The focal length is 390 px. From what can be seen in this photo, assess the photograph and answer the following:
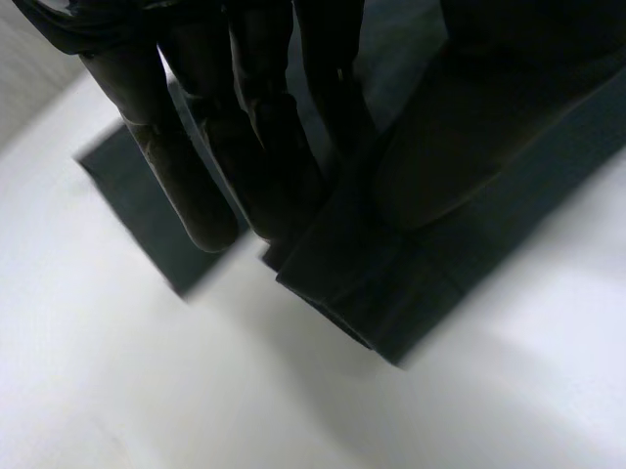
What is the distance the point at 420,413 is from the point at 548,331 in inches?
2.95

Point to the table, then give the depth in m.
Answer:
(147, 392), 0.234 m

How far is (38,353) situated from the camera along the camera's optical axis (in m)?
0.29

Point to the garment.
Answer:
(390,293)

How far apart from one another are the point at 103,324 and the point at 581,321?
300 millimetres

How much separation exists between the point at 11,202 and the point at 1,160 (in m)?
0.17

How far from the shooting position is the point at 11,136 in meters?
0.61

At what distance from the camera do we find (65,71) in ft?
2.09

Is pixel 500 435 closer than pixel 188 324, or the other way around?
pixel 500 435

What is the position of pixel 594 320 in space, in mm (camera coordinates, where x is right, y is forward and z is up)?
(135, 184, -40)

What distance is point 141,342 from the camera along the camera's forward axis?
0.26 metres

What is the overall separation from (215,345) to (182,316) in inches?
1.44

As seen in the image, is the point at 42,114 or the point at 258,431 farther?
the point at 42,114

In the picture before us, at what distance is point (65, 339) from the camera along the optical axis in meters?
0.28

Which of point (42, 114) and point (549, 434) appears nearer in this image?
point (549, 434)

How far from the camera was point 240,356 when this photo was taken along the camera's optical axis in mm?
229

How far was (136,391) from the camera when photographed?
0.24 metres

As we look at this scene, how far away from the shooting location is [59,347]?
11.11 inches

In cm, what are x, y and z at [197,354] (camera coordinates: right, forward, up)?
(-7.3, 23.8, -7.3)
